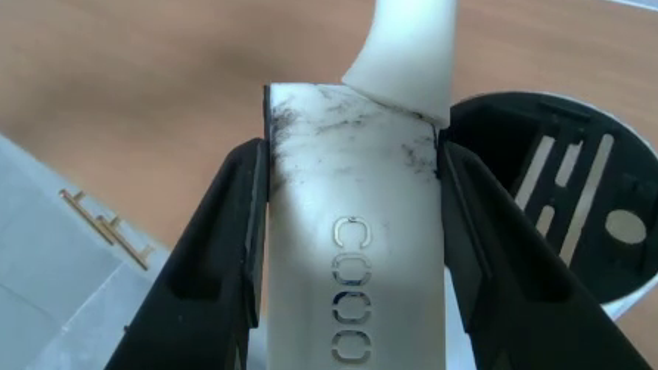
camera depth of the spatula near 354,198: 12.3 cm
pixel 412,36 depth (from camera): 13.0 cm
viewer distance to pixel 607,87: 57.4 cm
pixel 239,78 distance from the spatula near 354,198: 58.5 cm
depth to pixel 0,86: 74.2 cm
camera depth of pixel 185,117: 63.7 cm
pixel 613,218 range from camera: 26.1 cm
